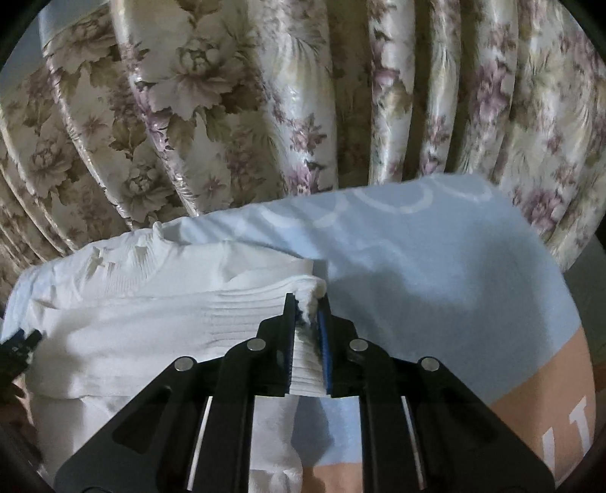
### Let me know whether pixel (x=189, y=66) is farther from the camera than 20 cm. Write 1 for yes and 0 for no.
1

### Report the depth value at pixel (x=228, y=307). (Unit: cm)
16.0 cm

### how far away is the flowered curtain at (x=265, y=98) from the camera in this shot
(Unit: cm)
32.5 cm

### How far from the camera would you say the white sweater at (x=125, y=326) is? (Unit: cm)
15.1 cm

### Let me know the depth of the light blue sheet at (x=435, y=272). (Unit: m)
0.170 m

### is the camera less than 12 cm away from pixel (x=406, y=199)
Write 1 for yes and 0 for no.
0

